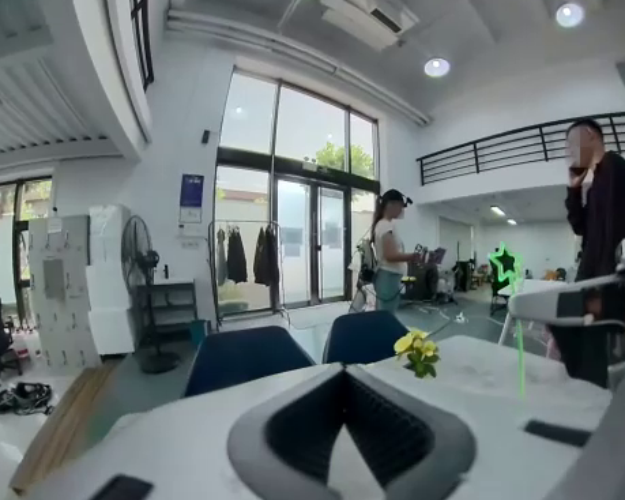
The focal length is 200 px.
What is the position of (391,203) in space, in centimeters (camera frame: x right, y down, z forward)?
(66.8, -40.8, 166.0)

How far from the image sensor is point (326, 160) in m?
3.928

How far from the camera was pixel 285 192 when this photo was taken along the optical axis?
11.670ft

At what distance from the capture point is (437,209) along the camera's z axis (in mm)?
5259

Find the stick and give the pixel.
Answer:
(520, 348)

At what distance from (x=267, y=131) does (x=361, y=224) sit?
2573 millimetres

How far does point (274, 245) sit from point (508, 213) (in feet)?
20.631

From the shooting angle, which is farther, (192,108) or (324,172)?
(324,172)

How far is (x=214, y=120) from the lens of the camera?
2.742m

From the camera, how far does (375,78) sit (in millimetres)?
3842

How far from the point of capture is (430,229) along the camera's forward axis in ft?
16.601

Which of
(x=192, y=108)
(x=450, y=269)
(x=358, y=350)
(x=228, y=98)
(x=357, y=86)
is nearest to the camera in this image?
(x=358, y=350)

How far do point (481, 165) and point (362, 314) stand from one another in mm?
4732

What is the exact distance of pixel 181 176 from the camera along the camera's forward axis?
2565mm

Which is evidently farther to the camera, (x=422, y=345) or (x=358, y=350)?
(x=358, y=350)

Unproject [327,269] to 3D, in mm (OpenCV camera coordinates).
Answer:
(281, 365, 3906)

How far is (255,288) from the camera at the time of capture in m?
3.334

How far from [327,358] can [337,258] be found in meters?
3.389
